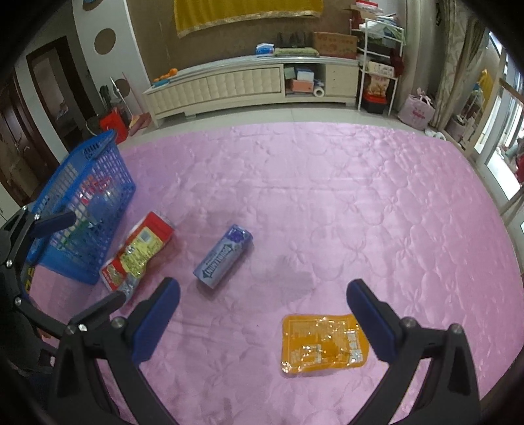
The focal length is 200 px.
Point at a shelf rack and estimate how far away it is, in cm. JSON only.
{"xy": [377, 72], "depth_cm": 93.4}
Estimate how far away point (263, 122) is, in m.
1.200
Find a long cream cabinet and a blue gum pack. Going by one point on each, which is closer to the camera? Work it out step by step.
Long cream cabinet: pixel (249, 85), depth ~ 118.5 cm
Blue gum pack: pixel (224, 252), depth ~ 21.1 cm
Depths: 21.1 < 118.5
Closer to the camera: blue gum pack
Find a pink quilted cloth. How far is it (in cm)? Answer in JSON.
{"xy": [360, 203], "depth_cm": 25.1}
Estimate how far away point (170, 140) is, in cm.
41.1
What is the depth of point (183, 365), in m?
0.154
